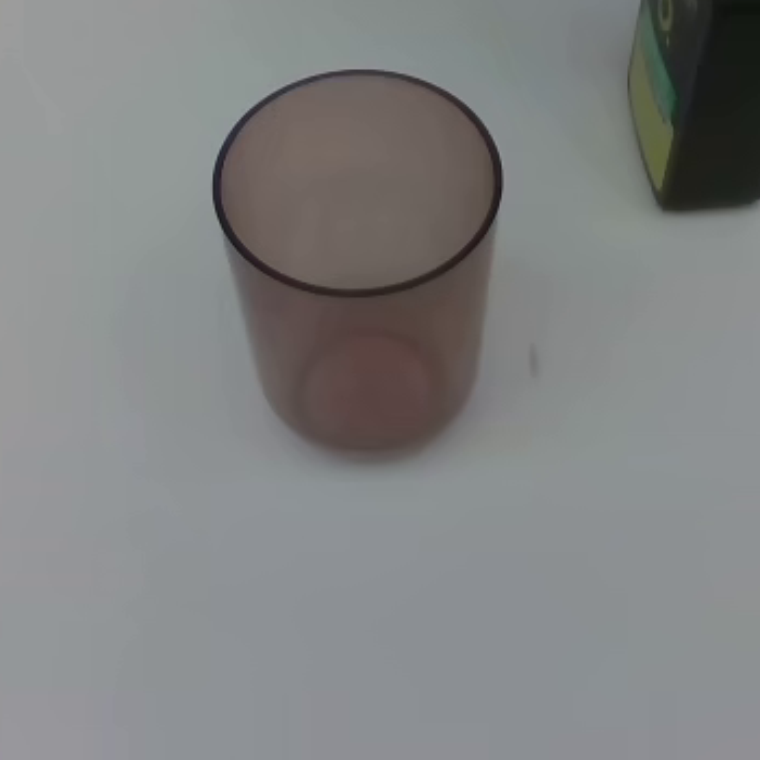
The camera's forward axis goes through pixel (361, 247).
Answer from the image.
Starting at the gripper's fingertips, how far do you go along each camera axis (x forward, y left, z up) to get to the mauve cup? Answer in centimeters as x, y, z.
(23.9, 0.5, 4.9)
